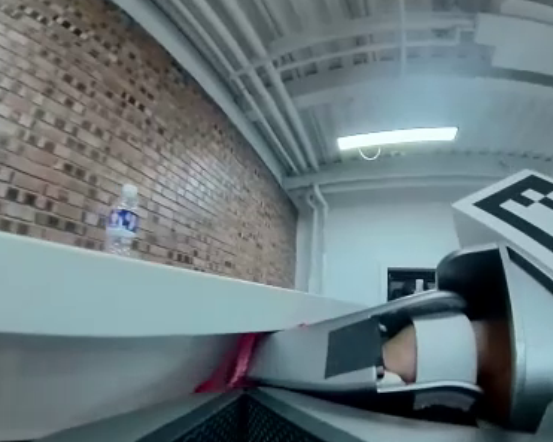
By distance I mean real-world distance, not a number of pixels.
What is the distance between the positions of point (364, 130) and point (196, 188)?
236.5cm

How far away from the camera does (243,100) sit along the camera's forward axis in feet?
7.607

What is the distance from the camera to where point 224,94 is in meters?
2.047

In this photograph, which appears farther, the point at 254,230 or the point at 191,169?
the point at 254,230

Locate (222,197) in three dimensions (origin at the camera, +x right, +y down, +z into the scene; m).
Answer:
(-0.439, -0.201, 1.868)

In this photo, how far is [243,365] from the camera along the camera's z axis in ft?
0.315

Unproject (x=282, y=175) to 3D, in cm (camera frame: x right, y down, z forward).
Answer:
(8.9, -64.6, 328.7)

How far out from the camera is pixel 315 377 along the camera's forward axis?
7.6 centimetres

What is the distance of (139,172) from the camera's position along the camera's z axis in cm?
112.1

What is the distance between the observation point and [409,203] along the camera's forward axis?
10.544 feet

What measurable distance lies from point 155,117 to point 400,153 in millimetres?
2851

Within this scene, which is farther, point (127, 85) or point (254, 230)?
point (254, 230)

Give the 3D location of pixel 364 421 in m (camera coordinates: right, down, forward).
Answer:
(0.034, 0.066, 0.057)

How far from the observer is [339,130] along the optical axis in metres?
2.998

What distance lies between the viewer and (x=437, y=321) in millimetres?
72

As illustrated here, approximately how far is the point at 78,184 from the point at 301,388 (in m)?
1.154

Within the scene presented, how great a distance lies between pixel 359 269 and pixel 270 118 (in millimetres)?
2259

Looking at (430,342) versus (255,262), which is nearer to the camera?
(430,342)

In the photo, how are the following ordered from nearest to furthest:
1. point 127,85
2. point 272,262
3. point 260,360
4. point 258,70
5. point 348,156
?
1. point 260,360
2. point 127,85
3. point 258,70
4. point 272,262
5. point 348,156

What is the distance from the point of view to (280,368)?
8.7 centimetres

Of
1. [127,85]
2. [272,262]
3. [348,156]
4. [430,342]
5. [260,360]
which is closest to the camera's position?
[430,342]

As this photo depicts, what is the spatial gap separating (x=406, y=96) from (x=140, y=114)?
2504 millimetres

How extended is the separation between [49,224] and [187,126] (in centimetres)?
114.7
